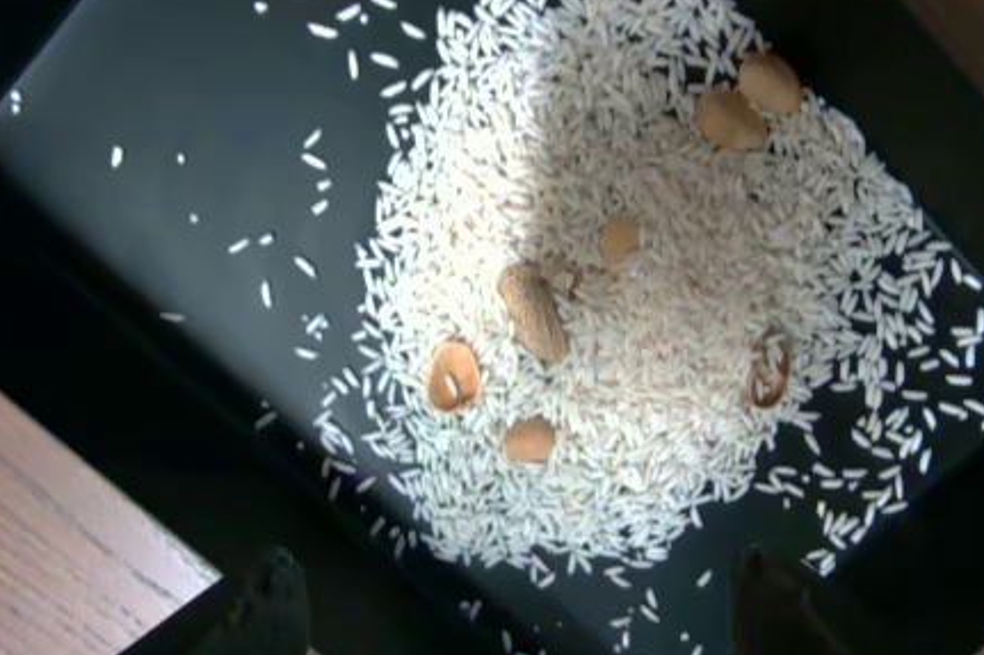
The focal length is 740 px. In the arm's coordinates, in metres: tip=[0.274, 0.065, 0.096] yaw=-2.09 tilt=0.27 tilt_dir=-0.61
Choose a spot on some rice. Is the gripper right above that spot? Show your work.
Rice: pixel (622, 345)
Where the gripper would land: (499, 378)
Gap right in the image ≈ 0.033 m
Gap up in the image ≈ 0.009 m
Image right, in the arm's axes = (cos(yaw), sin(yaw)) = (cos(-2.09), sin(-2.09)) = (-0.496, -0.868)
Image up, in the arm's axes = (-sin(yaw), cos(yaw)) = (0.868, -0.496)
Move = gap right × image right + gap up × image up = 0.033 × (-0.496, -0.868) + 0.009 × (0.868, -0.496) = (-0.009, -0.033) m
Target = tip + move = (0.274, 0.065) + (-0.009, -0.033) = (0.265, 0.032) m
Length of the move = √((-0.009)² + (-0.033)²) = 0.034 m
Lined up (within 0.02 m)? 0.034 ≥ 0.02, so no
